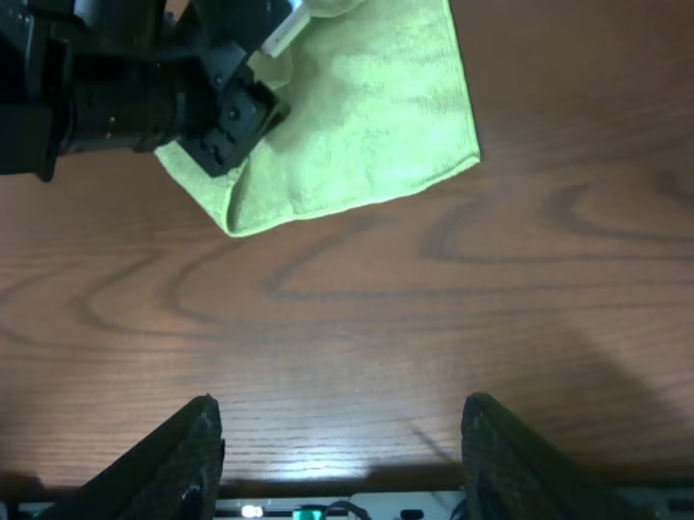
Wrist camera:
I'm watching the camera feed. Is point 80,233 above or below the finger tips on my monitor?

above

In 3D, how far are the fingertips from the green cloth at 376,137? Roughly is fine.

0.33 meters

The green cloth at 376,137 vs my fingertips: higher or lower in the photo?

higher

